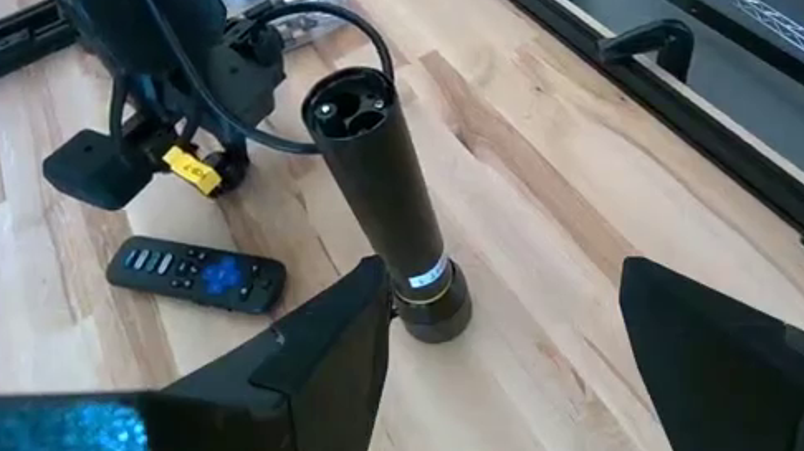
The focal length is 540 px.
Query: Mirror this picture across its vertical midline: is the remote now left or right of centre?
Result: right
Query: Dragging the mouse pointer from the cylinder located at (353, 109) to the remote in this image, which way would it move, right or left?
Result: left
